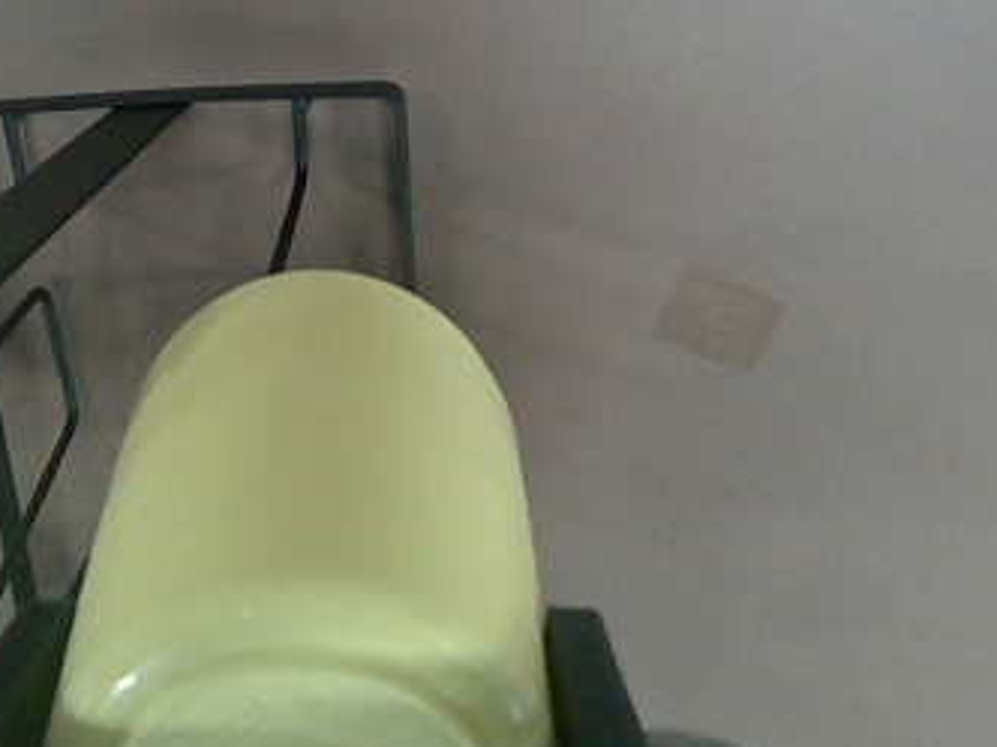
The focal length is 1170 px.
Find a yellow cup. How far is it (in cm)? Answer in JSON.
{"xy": [304, 742], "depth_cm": 12.7}
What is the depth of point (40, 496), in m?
0.345
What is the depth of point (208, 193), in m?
0.318
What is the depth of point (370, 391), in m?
0.178
